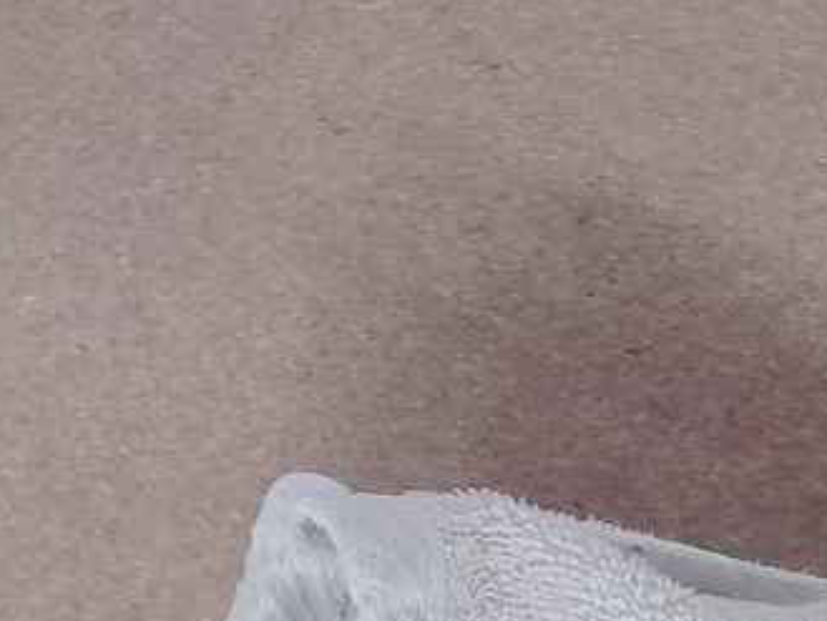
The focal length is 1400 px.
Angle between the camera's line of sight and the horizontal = 73°
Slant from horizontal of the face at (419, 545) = 13°
